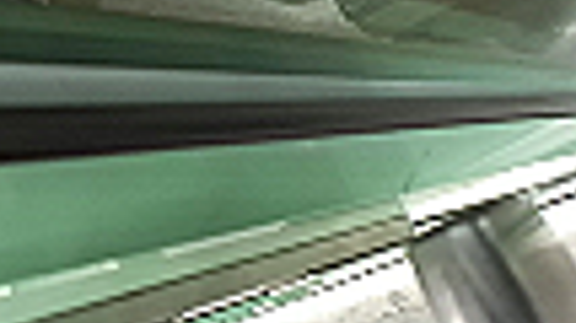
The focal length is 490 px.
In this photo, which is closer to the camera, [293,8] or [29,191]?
[29,191]

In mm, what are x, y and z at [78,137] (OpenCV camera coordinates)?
(-41, -5, 92)

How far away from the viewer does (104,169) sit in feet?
0.313

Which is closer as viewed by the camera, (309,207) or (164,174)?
(164,174)

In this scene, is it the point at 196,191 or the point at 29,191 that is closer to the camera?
the point at 29,191

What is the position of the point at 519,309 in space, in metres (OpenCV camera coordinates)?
(0.063, 0.040, 0.138)

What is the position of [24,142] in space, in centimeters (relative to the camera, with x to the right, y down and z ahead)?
(-4.8, -0.3, 8.6)

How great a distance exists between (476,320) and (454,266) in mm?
15

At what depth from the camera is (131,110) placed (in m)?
0.106

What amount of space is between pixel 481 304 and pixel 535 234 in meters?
0.037

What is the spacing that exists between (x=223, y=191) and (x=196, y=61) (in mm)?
35

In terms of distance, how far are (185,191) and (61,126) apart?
0.035m

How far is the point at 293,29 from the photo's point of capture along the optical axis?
13.8 cm

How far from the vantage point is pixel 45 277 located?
10.7 cm

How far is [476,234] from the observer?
0.480ft

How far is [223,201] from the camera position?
5.23 inches

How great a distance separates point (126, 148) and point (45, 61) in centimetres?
2.3

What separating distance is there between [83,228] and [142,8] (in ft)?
0.174

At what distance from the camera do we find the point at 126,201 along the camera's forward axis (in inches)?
4.23

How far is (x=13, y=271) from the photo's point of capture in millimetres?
100

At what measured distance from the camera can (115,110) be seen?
104 mm
